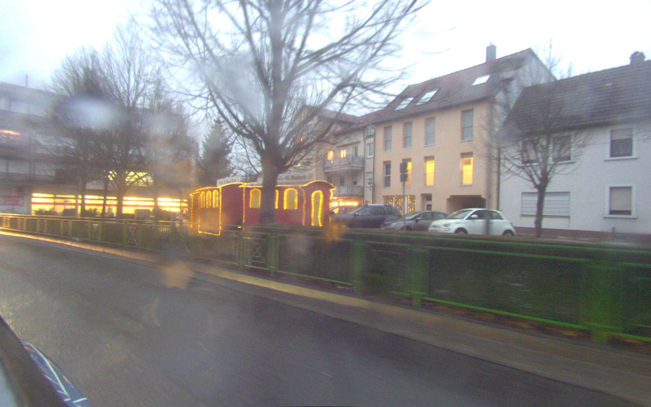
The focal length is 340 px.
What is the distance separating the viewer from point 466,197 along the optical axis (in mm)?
25643

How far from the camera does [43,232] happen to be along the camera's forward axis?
16.2 m

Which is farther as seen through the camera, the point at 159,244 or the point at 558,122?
the point at 558,122

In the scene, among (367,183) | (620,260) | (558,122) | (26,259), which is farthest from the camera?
(367,183)

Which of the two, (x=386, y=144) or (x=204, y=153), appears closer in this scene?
(x=204, y=153)

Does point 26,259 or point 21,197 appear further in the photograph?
point 21,197

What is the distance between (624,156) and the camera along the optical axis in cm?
1719

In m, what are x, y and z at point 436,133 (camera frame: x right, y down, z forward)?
(8.52, -4.96, 24.95)

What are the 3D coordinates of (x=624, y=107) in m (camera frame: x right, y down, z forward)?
(15.67, -4.74, 17.45)

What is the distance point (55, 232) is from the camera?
15.1m

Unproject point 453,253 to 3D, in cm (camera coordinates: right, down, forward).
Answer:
(179, 66, 453)

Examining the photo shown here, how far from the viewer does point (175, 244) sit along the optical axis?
922cm

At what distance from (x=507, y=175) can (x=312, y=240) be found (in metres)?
19.7

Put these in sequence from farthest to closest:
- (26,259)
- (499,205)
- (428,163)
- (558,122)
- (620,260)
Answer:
1. (428,163)
2. (499,205)
3. (558,122)
4. (26,259)
5. (620,260)

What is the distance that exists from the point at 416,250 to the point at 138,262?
740 centimetres

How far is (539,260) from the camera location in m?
3.85

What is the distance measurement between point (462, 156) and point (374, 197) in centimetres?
808

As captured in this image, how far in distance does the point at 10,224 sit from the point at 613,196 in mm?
32701

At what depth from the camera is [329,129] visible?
9761mm

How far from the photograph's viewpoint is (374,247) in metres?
5.26

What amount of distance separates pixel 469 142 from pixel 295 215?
54.5ft

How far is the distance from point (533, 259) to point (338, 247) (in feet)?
9.27

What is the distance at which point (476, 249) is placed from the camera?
427 centimetres
